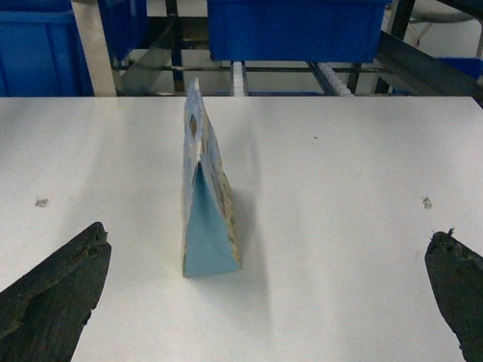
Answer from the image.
end effector to the bag @ (206, 200) axial ... 0.18 m
the bag @ (206, 200) lateral displacement ... 0.03 m to the left
